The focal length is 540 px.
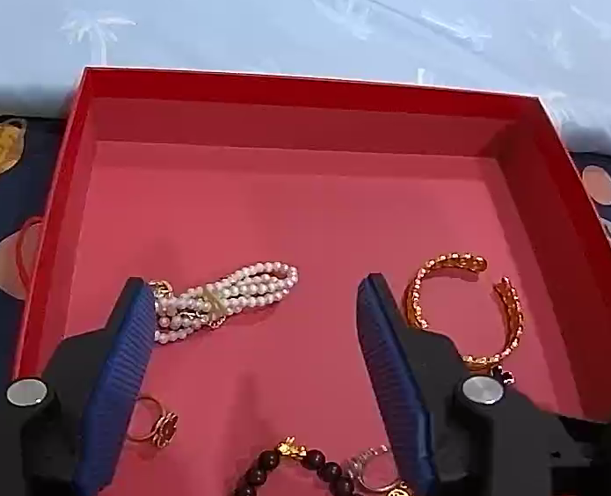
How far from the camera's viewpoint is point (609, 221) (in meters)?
0.303

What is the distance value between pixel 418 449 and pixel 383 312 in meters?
0.035

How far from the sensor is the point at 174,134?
260mm

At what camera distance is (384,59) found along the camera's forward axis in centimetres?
29.3

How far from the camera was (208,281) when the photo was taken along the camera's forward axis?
0.234 m

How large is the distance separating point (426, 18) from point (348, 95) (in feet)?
0.387

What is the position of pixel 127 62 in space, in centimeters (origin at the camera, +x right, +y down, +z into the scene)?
(-9.0, -9.2, 25.1)

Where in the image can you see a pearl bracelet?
(226,301)

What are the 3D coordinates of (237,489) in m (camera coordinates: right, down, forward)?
(-0.023, 0.091, 0.186)

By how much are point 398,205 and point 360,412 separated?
0.110 meters

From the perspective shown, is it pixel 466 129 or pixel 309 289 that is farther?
pixel 466 129

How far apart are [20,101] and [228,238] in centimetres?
12.7

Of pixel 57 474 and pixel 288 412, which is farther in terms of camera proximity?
pixel 288 412

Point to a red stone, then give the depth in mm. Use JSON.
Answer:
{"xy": [156, 425], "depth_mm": 194}

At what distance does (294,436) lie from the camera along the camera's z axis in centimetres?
20.4

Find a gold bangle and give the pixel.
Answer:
(463,305)

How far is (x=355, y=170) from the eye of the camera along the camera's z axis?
0.925 ft

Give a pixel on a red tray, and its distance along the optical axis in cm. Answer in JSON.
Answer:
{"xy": [587, 226], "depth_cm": 23.7}

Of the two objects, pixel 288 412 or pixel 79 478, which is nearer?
pixel 79 478

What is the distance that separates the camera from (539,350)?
0.245 meters

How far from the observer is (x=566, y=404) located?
23.1 cm
